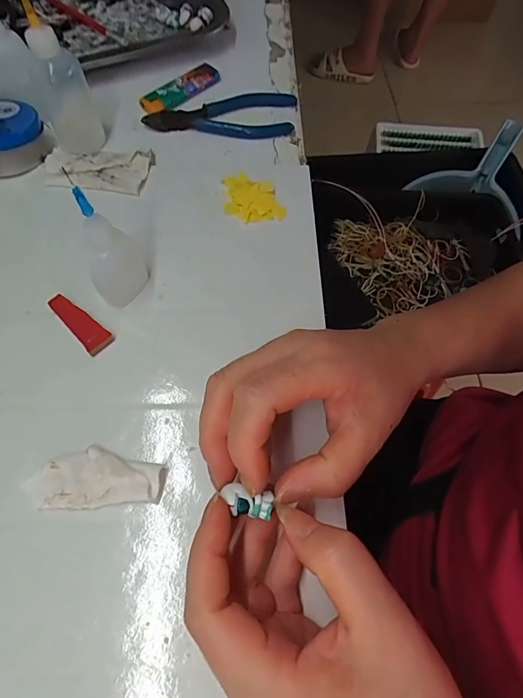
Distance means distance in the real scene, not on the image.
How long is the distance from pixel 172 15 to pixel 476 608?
546 millimetres

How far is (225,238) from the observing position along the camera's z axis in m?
0.314

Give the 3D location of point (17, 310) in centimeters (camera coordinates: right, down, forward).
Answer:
(-16.3, -2.6, 28.6)

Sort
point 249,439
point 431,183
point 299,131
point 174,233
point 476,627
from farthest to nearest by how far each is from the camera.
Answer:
point 431,183 > point 299,131 > point 174,233 > point 476,627 > point 249,439

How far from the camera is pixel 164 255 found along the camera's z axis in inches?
12.05

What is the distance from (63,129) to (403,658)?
1.334ft

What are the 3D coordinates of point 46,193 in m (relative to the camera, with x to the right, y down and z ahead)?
(-0.162, -0.117, 0.322)

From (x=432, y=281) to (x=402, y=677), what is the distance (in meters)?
0.549

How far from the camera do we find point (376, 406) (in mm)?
211

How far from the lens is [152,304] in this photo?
0.292 metres

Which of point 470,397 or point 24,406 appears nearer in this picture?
point 24,406

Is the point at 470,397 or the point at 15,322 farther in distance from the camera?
the point at 470,397

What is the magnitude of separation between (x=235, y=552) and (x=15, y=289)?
8.96 inches

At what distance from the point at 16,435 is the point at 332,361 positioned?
191 mm

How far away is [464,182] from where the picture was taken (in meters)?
0.644

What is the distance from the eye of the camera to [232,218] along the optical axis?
31.8 centimetres

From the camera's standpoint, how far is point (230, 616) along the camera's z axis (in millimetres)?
158

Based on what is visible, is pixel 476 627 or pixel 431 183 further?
pixel 431 183

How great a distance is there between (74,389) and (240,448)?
5.39 inches

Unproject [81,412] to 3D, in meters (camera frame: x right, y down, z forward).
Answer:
(-0.110, 0.039, 0.261)

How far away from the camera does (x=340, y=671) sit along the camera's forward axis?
0.155 m

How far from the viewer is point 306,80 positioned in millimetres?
1527

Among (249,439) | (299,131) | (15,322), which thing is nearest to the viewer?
(249,439)
